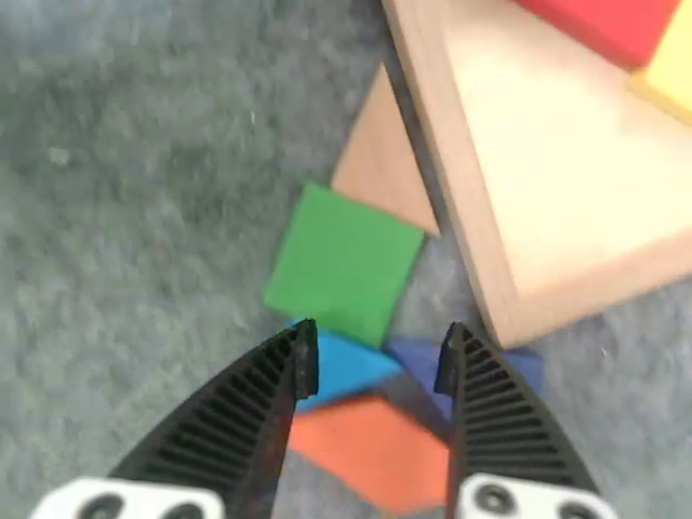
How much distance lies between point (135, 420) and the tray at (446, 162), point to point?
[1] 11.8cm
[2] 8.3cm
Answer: [1]
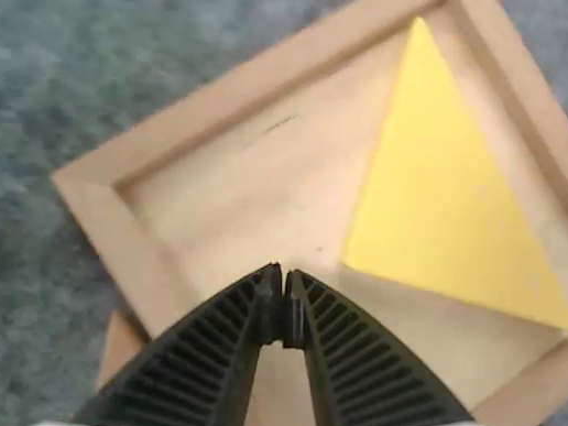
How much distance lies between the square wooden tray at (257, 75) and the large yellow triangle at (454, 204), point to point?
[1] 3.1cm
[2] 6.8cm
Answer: [2]
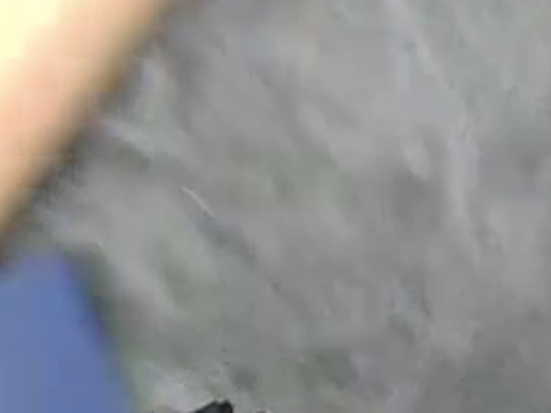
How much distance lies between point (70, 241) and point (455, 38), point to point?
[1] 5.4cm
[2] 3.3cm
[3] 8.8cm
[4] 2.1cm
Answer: [3]
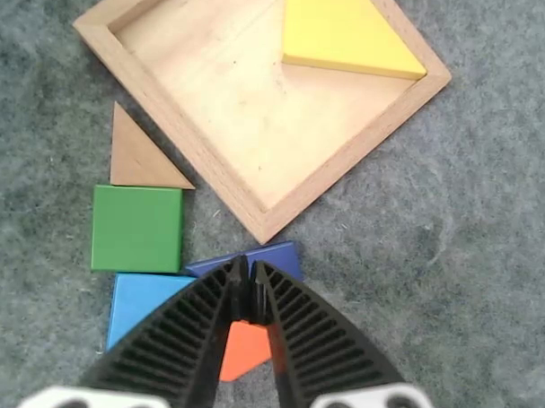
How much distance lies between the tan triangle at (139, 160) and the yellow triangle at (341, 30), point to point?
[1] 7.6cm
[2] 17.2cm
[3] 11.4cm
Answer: [3]
